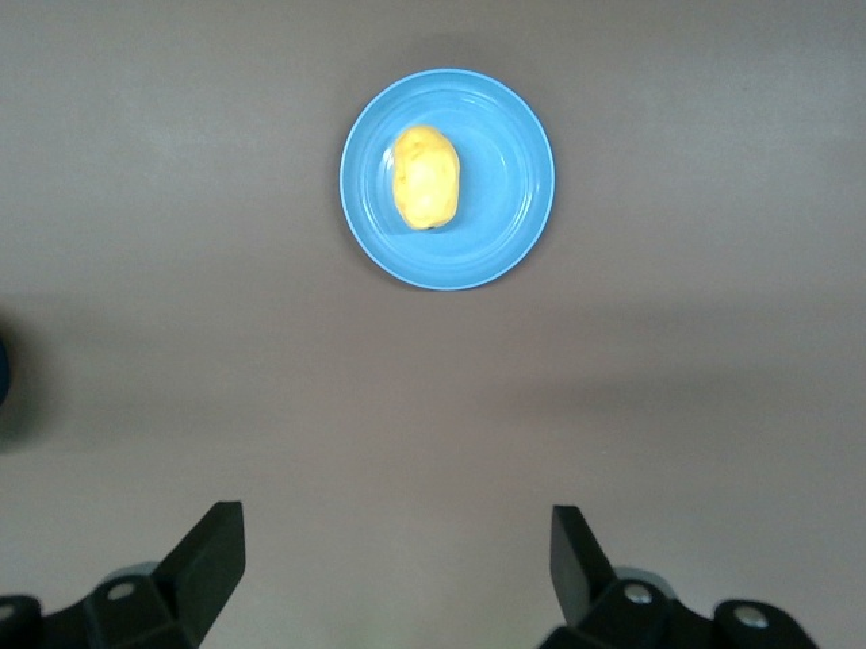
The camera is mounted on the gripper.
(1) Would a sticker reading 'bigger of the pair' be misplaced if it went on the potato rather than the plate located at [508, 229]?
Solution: yes
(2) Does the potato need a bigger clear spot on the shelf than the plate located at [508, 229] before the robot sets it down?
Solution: no
